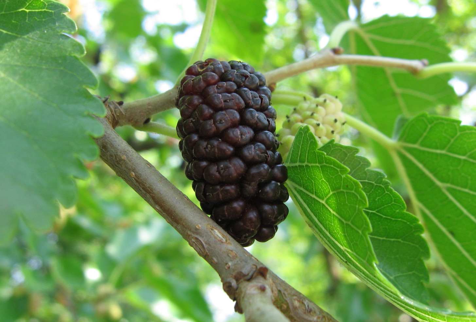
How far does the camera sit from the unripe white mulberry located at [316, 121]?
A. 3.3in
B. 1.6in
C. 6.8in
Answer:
A. 3.3in
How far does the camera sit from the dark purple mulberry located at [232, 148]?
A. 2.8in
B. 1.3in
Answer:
A. 2.8in
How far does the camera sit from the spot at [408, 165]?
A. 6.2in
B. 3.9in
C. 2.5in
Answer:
B. 3.9in
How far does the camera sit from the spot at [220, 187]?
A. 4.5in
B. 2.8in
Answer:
B. 2.8in
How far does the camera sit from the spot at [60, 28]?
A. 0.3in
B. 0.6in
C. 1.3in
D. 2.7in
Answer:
D. 2.7in
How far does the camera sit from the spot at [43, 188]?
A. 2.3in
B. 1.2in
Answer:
A. 2.3in
